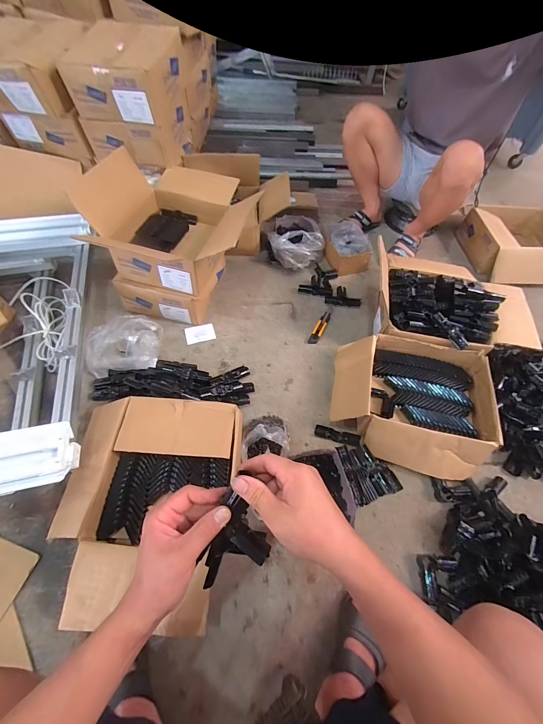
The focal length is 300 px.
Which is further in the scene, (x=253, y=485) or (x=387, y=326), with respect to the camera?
(x=387, y=326)

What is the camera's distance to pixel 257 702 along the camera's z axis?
591 millimetres

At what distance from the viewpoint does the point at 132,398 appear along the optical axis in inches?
29.62

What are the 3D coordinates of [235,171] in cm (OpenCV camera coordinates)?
(-14.2, -76.2, 120.6)

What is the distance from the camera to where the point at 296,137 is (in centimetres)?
174.0

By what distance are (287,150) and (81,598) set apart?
80.11 inches

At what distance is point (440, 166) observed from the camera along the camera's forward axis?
1004mm

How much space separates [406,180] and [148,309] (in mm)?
1165

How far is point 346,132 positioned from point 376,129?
0.357 ft

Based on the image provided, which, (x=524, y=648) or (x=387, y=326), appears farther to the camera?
(x=387, y=326)

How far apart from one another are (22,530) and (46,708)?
2.057ft

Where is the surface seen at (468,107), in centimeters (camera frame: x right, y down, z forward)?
(69.1, -89.6, 106.4)

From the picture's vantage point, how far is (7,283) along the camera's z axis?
3.326 feet

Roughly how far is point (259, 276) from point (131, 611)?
106.7 centimetres

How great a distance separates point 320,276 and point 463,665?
1100 mm

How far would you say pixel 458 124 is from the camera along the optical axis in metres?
1.110

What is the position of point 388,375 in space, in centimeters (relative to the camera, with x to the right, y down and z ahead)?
(34.5, 3.9, 89.3)

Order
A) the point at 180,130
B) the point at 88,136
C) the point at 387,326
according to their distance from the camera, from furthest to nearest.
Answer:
the point at 180,130 > the point at 88,136 > the point at 387,326

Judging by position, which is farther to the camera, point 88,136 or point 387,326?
point 88,136

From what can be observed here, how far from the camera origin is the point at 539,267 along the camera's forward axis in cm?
118.9

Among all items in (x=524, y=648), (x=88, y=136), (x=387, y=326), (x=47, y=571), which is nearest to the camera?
(x=524, y=648)

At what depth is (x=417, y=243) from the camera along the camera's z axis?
126.5 cm

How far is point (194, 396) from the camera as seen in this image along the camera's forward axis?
0.809 meters
